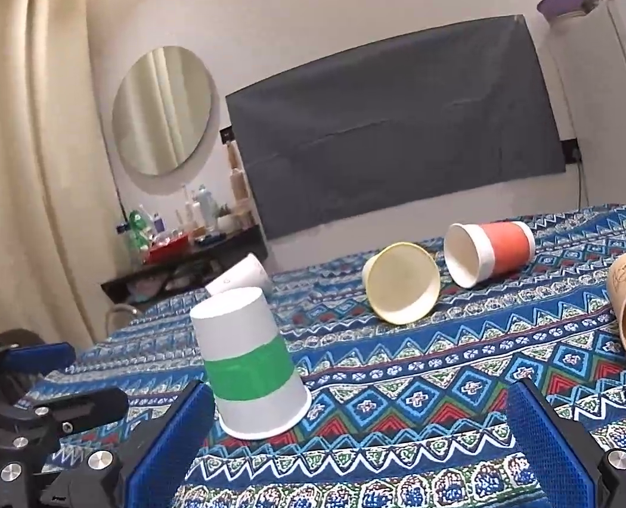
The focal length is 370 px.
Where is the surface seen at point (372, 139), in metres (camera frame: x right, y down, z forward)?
(0.199, -0.404, 1.229)

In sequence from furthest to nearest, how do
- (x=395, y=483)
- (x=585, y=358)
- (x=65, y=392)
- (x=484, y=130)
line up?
(x=484, y=130)
(x=65, y=392)
(x=585, y=358)
(x=395, y=483)

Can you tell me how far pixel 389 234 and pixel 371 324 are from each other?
967mm

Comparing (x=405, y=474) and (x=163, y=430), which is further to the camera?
(x=405, y=474)

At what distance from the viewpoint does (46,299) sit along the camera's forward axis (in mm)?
1118

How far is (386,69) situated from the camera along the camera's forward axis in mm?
1158

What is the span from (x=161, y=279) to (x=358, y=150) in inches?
34.50

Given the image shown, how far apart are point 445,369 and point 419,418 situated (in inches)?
2.17

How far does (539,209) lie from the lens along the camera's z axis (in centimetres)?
111.5

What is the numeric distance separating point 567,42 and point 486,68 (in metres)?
0.315

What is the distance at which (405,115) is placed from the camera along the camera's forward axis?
1179 mm

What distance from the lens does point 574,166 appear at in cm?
103.6

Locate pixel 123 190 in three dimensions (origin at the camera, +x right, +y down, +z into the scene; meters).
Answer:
(-0.907, -0.312, 1.566)

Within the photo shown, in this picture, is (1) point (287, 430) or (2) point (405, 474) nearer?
(2) point (405, 474)

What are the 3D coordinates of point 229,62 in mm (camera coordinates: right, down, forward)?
(-351, -770, 1314)

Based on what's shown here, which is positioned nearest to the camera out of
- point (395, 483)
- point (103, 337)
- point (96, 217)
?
point (395, 483)

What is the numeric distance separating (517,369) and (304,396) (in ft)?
0.498

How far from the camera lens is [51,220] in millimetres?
1154

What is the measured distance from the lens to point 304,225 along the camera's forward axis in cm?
138.0

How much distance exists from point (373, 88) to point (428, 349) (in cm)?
112.9

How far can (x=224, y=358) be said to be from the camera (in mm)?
223

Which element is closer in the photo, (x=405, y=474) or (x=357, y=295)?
(x=405, y=474)

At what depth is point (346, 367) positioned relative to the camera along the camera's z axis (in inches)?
11.49
